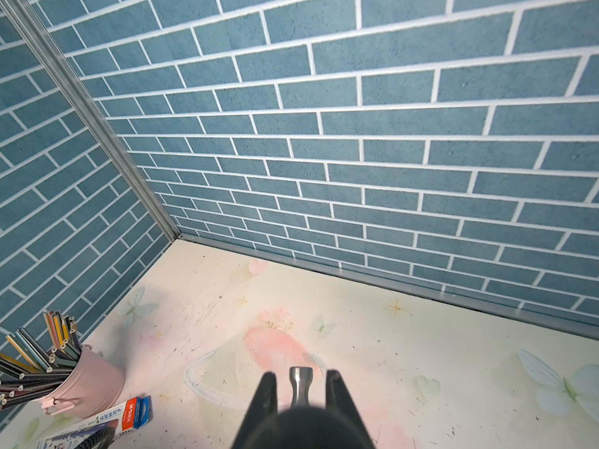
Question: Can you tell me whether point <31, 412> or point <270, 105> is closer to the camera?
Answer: point <270, 105>

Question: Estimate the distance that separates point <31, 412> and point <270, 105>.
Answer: 0.724 meters

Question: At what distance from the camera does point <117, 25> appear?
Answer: 0.449 meters

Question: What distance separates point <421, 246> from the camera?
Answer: 0.490 meters

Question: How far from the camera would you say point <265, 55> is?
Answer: 0.381 meters

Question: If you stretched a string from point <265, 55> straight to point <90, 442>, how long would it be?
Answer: 0.650 meters

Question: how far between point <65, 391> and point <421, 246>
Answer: 0.649 meters

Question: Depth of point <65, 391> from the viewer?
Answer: 0.414 meters

